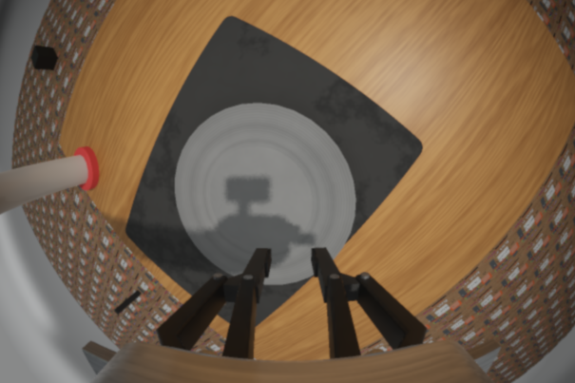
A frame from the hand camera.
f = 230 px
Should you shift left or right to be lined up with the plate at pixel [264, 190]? Left
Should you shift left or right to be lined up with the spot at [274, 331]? Left
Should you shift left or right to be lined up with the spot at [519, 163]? Right
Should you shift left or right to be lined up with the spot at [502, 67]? Right
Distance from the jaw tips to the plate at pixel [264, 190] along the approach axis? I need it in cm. Approximately 13.6 cm
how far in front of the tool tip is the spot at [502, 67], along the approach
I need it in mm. Approximately 55 mm
